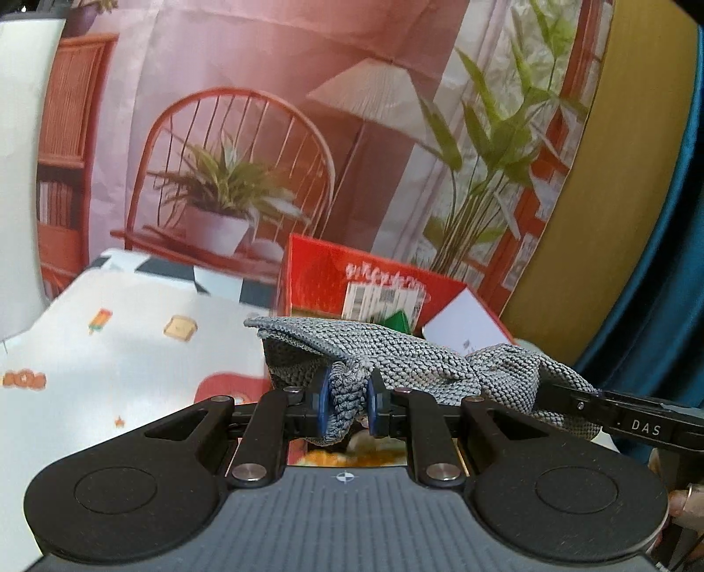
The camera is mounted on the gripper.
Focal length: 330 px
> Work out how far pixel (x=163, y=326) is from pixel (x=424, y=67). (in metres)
0.602 metres
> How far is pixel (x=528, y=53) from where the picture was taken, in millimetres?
456 millimetres
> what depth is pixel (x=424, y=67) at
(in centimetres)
47.8 centimetres
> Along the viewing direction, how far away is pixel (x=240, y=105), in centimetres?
48.5 centimetres
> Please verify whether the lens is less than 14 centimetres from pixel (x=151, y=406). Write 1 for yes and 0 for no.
0
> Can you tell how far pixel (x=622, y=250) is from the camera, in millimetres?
593 millimetres
